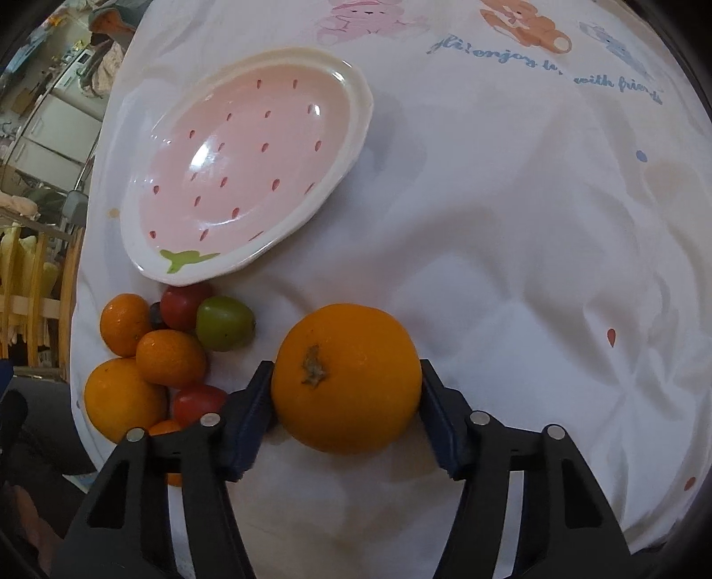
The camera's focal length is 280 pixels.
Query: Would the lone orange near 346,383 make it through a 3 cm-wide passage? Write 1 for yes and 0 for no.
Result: 0
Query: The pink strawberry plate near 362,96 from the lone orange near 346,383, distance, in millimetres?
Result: roughly 154 mm
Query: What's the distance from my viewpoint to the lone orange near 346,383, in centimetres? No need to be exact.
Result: roughly 8 cm
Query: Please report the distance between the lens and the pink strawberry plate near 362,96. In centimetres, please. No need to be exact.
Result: roughly 13 cm
